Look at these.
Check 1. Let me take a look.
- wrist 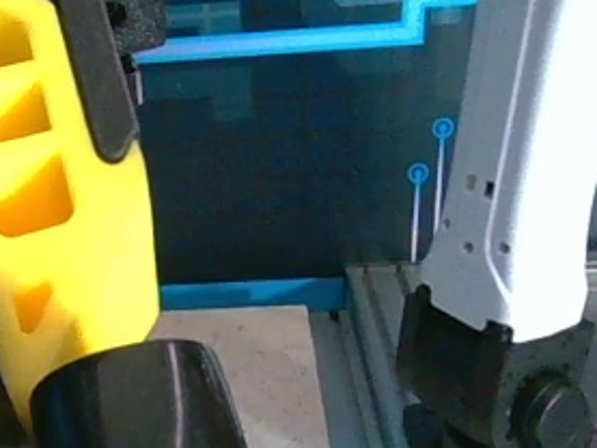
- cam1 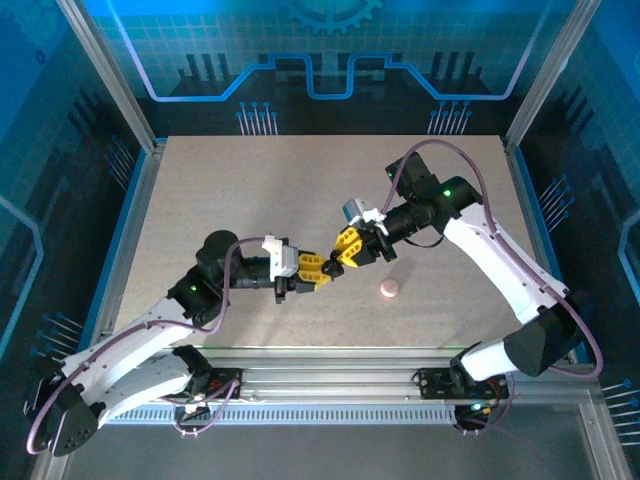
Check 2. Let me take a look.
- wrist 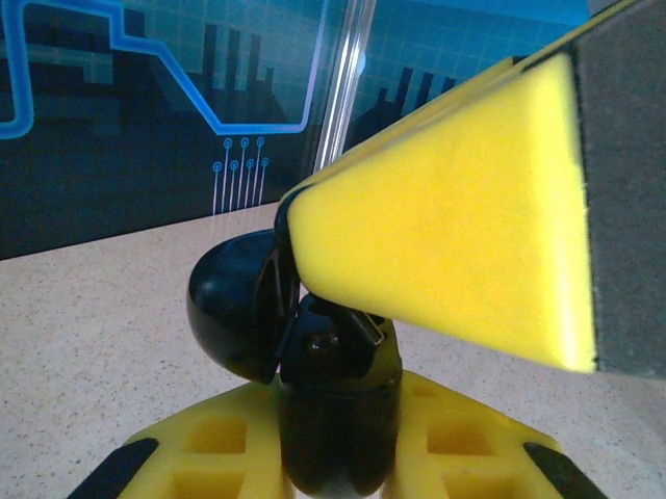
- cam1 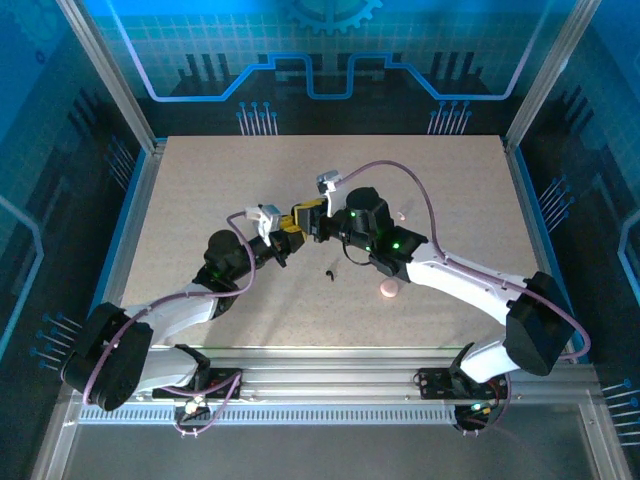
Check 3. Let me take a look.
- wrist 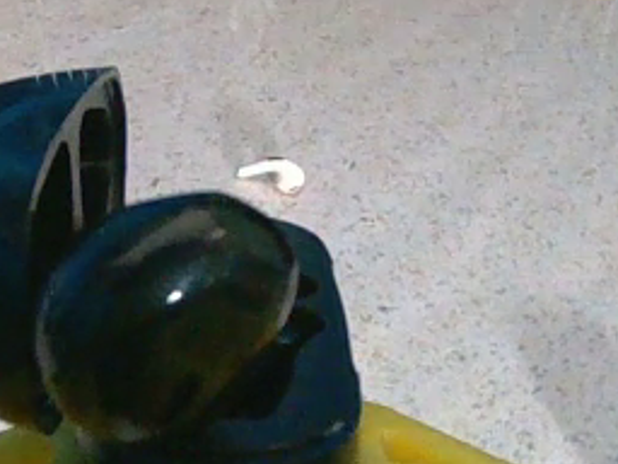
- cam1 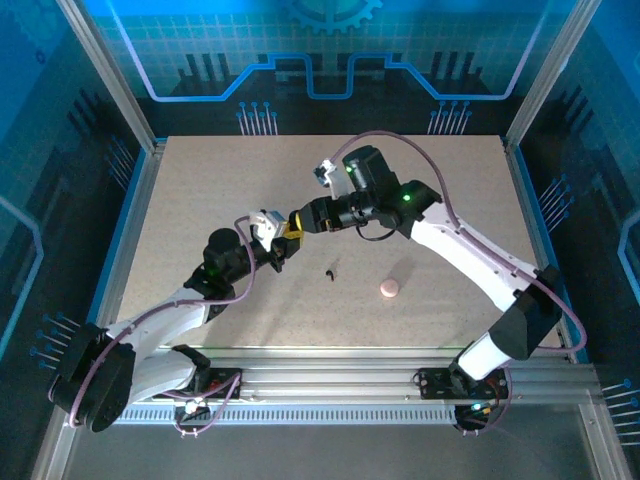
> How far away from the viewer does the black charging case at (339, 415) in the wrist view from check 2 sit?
2.2 inches
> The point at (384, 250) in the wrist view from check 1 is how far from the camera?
30.2 inches
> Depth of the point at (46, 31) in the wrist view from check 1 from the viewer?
4.3 inches
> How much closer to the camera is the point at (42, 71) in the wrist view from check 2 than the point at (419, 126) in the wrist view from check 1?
11.5 inches
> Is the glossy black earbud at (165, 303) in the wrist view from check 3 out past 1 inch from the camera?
Yes
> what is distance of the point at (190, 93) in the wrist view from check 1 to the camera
27.4 inches
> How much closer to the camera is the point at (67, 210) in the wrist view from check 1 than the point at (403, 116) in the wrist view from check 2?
26.4 inches
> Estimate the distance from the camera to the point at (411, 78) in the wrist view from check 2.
29.5 inches
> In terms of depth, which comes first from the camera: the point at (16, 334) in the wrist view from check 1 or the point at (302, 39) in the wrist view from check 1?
The point at (16, 334) in the wrist view from check 1
